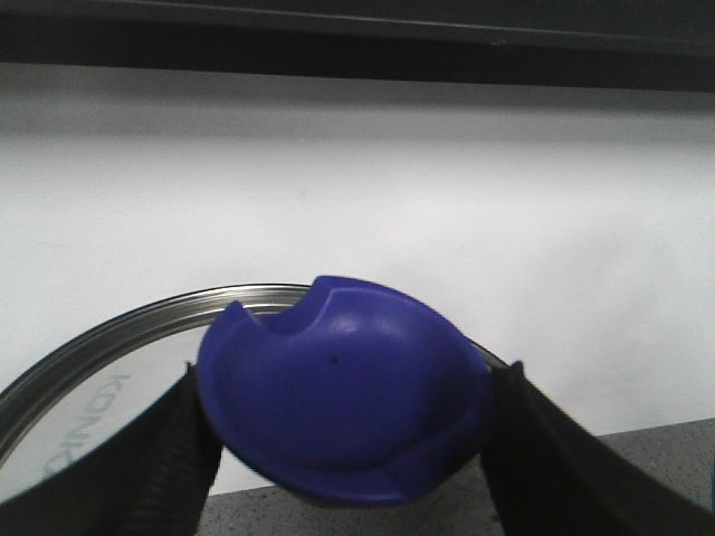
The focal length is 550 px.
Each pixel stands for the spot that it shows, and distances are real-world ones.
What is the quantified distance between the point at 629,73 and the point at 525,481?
20.9 cm

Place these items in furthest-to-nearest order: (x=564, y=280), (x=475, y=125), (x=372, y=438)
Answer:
(x=564, y=280), (x=475, y=125), (x=372, y=438)

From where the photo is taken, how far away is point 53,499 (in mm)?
66

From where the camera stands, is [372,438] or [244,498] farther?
[244,498]

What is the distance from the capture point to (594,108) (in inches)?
12.74

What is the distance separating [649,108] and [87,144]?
311 millimetres

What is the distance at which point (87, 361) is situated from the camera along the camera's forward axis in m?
0.160

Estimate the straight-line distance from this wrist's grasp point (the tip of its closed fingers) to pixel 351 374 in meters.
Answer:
0.007

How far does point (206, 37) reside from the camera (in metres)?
0.189

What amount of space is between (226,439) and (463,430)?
0.043m

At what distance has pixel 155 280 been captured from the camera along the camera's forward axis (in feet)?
0.972

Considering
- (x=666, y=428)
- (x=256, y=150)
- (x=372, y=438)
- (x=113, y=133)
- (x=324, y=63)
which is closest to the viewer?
(x=372, y=438)

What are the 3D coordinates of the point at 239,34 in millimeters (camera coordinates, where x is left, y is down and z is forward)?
(41, -73, 190)

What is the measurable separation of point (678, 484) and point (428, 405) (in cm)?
42.3

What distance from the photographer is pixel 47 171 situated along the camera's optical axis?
0.258 m

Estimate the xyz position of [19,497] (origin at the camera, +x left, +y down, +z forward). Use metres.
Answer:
(0.040, 0.030, 0.065)

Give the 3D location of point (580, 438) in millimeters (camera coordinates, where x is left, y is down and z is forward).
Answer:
(-34, 30, 85)

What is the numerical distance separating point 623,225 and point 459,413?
12.09 inches

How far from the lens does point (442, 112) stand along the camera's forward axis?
11.77 inches

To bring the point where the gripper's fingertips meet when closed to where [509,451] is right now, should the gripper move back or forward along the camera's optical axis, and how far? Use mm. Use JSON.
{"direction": "back", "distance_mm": 18}

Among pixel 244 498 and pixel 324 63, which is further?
pixel 244 498

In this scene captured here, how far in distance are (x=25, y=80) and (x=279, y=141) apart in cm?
11.3

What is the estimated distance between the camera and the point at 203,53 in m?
0.192

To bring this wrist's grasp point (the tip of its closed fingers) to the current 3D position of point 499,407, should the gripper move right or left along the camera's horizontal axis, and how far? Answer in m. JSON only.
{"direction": "right", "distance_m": 0.027}

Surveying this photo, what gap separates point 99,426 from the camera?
1.056ft

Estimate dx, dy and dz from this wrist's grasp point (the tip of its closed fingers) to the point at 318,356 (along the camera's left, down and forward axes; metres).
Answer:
(0.008, -0.008, 0.007)

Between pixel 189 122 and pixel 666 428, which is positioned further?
pixel 666 428
